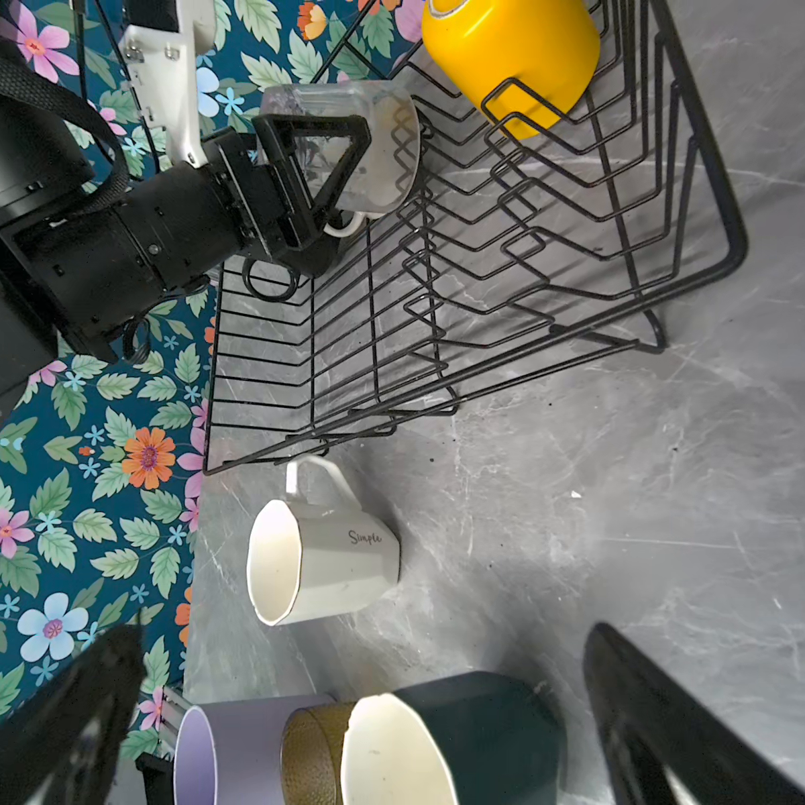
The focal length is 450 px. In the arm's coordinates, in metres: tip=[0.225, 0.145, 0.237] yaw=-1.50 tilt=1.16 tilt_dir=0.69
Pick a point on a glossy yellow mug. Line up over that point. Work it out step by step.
Glossy yellow mug: at (489, 40)
Going straight down, the gripper lands at: (720, 604)
Gap right in the image ≈ -0.005 m
Gap up in the image ≈ 0.285 m
Image right, in the arm's axes = (cos(yaw), sin(yaw)) = (cos(-1.50), sin(-1.50)) = (0.071, -0.997)
Image up, in the arm's axes = (-sin(yaw), cos(yaw)) = (0.997, 0.071)
Move = gap right × image right + gap up × image up = -0.005 × (0.071, -0.997) + 0.285 × (0.997, 0.071) = (0.284, 0.025) m
Goal = tip + move = (0.225, 0.145) + (0.284, 0.025) = (0.509, 0.170) m
Length of the move = √(0.284² + 0.025²) = 0.285 m
Lined up before moving (within 0.02 m)? 0.285 ≥ 0.02, so no
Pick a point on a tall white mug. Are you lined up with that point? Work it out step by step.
Tall white mug: at (323, 551)
Going straight down, the gripper lands at: (720, 604)
Gap right in the image ≈ -0.201 m
Gap up in the image ≈ 0.030 m
Image right, in the arm's axes = (cos(yaw), sin(yaw)) = (cos(-1.50), sin(-1.50)) = (0.071, -0.997)
Image up, in the arm's axes = (-sin(yaw), cos(yaw)) = (0.997, 0.071)
Move = gap right × image right + gap up × image up = -0.201 × (0.071, -0.997) + 0.030 × (0.997, 0.071) = (0.016, 0.203) m
Goal = tip + move = (0.225, 0.145) + (0.016, 0.203) = (0.241, 0.348) m
Length of the move = √(0.016² + 0.203²) = 0.204 m
Lined up (within 0.02 m)? 0.204 ≥ 0.02, so no
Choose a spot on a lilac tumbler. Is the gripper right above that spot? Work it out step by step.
Lilac tumbler: at (229, 733)
Going straight down, the gripper lands at: (720, 604)
Gap right in the image ≈ -0.296 m
Gap up in the image ≈ -0.088 m
Image right, in the arm's axes = (cos(yaw), sin(yaw)) = (cos(-1.50), sin(-1.50)) = (0.071, -0.997)
Image up, in the arm's axes = (-sin(yaw), cos(yaw)) = (0.997, 0.071)
Move = gap right × image right + gap up × image up = -0.296 × (0.071, -0.997) + (-0.088) × (0.997, 0.071) = (-0.109, 0.289) m
Goal = tip + move = (0.225, 0.145) + (-0.109, 0.289) = (0.116, 0.434) m
Length of the move = √((-0.109)² + 0.289²) = 0.309 m
Lined up (within 0.02 m)? 0.309 ≥ 0.02, so no
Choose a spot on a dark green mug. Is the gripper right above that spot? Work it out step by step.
Dark green mug: at (457, 739)
Going straight down, the gripper lands at: (720, 604)
Gap right in the image ≈ -0.087 m
Gap up in the image ≈ -0.053 m
Image right, in the arm's axes = (cos(yaw), sin(yaw)) = (cos(-1.50), sin(-1.50)) = (0.071, -0.997)
Image up, in the arm's axes = (-sin(yaw), cos(yaw)) = (0.997, 0.071)
Move = gap right × image right + gap up × image up = -0.087 × (0.071, -0.997) + (-0.053) × (0.997, 0.071) = (-0.059, 0.083) m
Goal = tip + move = (0.225, 0.145) + (-0.059, 0.083) = (0.166, 0.228) m
Length of the move = √((-0.059)² + 0.083²) = 0.102 m
Lined up (within 0.02 m)? 0.102 ≥ 0.02, so no
